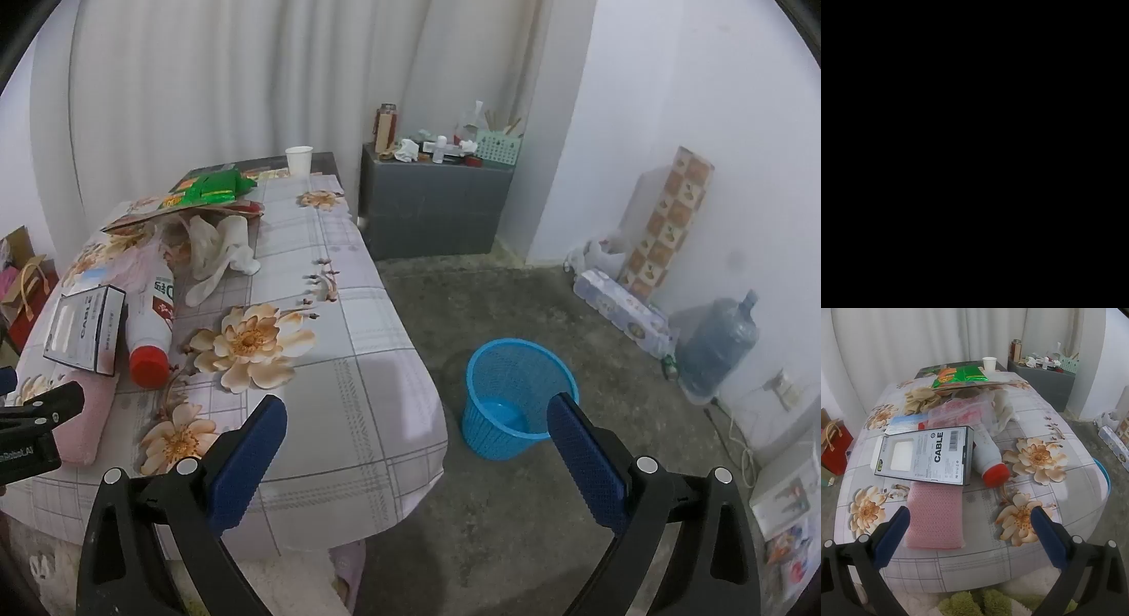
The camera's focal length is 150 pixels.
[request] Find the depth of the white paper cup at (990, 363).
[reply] Roughly 61.6 centimetres.
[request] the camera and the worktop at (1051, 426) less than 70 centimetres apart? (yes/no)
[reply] Yes.
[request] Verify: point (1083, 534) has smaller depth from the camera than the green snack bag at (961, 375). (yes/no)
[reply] Yes.
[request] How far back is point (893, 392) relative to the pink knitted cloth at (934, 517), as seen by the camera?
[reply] Roughly 31.7 centimetres.
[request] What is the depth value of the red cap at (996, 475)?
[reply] Roughly 20.2 centimetres.
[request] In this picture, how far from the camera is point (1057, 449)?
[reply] Roughly 27.1 centimetres.
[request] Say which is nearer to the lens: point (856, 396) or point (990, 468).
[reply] Point (990, 468).
